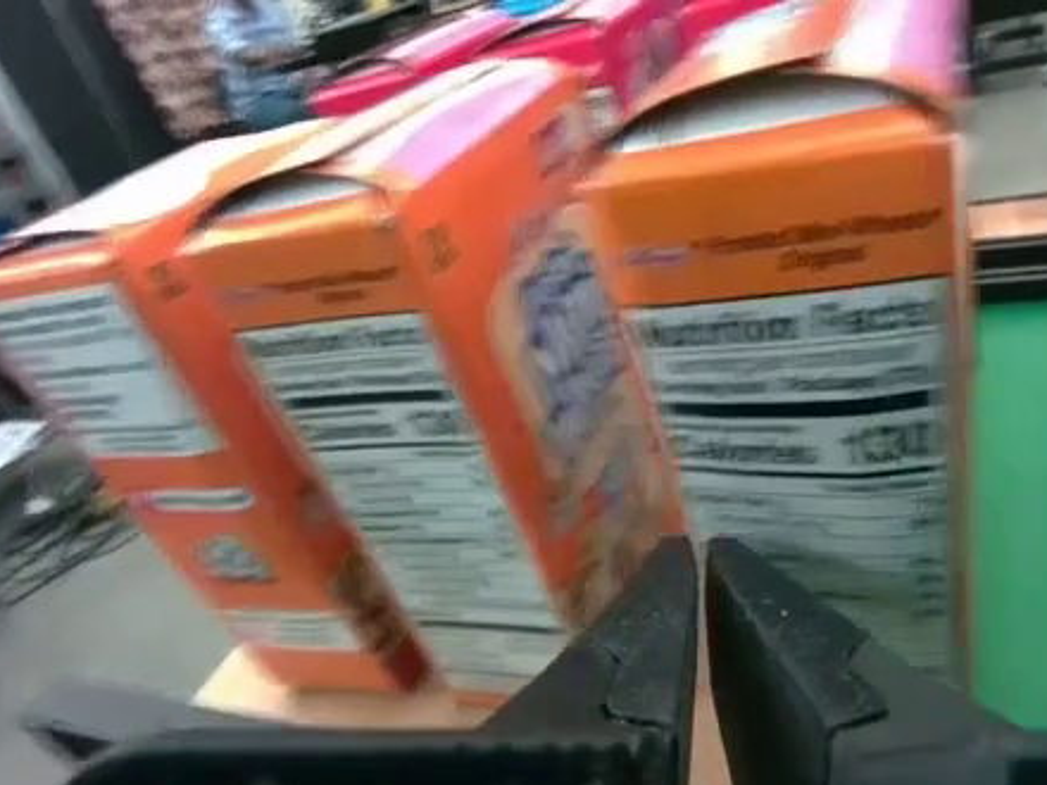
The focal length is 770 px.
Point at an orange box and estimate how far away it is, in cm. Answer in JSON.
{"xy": [774, 191], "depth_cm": 8.3}
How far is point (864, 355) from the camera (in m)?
0.093
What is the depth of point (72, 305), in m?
0.129
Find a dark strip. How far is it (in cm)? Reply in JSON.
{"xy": [917, 400], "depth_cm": 9.5}
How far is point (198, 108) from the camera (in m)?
4.907
